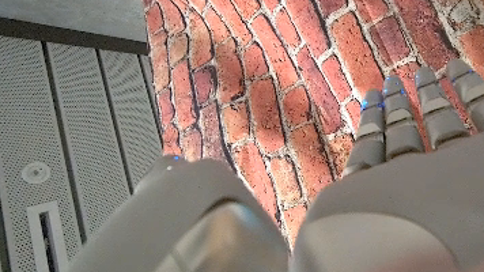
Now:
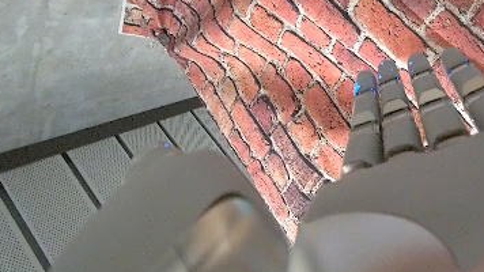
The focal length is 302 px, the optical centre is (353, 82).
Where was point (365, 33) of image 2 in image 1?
[334, 49]
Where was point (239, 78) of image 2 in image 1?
[196, 39]
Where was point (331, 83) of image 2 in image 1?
[283, 84]
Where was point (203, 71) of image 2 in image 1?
[163, 16]
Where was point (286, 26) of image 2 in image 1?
[262, 9]
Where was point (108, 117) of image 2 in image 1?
[43, 19]
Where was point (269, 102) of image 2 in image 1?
[215, 75]
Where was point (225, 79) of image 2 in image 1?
[181, 34]
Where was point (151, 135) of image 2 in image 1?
[83, 59]
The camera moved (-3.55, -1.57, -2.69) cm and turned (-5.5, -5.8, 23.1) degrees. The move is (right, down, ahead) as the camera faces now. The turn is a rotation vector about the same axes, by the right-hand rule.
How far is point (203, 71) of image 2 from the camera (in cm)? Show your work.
Same point in image 1: (163, 16)
Lens distortion: small, but non-square pixels can throw off triangulation
Estimated depth ~ 98.5 cm
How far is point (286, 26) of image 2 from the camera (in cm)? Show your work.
Same point in image 1: (262, 9)
Lens distortion: small, but non-square pixels can throw off triangulation
Estimated depth ~ 75.2 cm
